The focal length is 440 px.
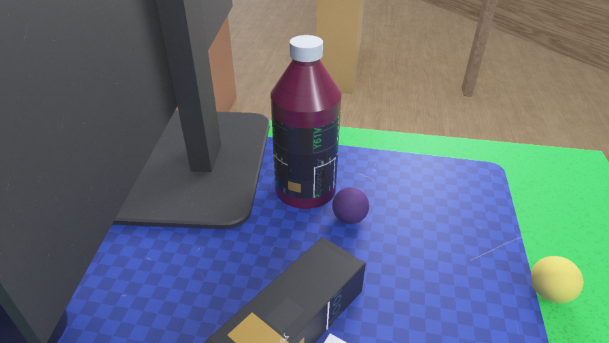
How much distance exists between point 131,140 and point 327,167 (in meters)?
0.193

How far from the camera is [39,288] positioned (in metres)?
0.248

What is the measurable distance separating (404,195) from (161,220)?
0.869 ft

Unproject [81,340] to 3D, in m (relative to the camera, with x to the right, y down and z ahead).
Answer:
(-0.182, 0.138, 0.360)

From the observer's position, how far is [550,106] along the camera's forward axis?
7.205 feet

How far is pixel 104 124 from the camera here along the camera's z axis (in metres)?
0.313

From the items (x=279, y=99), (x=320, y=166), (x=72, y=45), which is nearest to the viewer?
(x=72, y=45)

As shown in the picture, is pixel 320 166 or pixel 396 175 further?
pixel 396 175

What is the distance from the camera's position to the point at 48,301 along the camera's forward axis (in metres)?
0.256

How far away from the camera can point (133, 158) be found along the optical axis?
36.4 cm

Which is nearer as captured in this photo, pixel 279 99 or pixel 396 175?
pixel 279 99

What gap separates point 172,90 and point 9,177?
245mm

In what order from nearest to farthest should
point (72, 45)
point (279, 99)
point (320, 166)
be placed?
1. point (72, 45)
2. point (279, 99)
3. point (320, 166)

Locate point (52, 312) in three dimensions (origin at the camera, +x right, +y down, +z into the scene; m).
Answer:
(-0.149, 0.083, 0.261)

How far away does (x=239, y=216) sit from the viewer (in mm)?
459

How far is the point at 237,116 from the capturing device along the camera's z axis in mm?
613

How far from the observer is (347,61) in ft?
7.170

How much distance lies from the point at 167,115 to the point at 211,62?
58.56 inches

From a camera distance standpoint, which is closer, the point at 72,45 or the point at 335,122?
the point at 72,45

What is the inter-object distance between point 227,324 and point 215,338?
0.042 feet

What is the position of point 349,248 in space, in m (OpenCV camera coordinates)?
(0.044, 0.076, 0.438)

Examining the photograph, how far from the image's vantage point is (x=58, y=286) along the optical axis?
0.869ft

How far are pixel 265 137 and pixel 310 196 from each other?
5.38 inches
